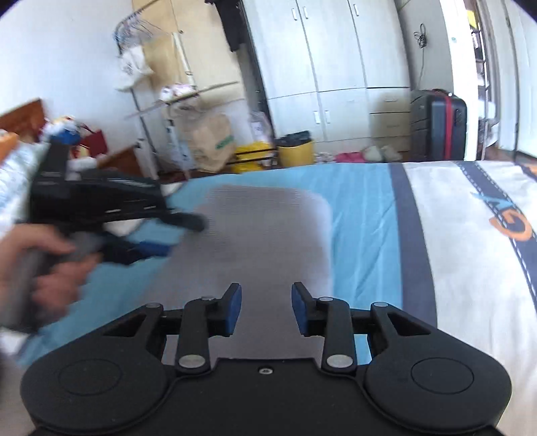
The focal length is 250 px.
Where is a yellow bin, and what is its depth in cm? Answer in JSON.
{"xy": [301, 155], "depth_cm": 147.4}
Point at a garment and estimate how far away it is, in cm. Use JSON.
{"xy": [230, 29], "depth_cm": 114.7}
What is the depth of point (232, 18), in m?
1.095
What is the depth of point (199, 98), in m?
1.800
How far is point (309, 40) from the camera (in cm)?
132.9
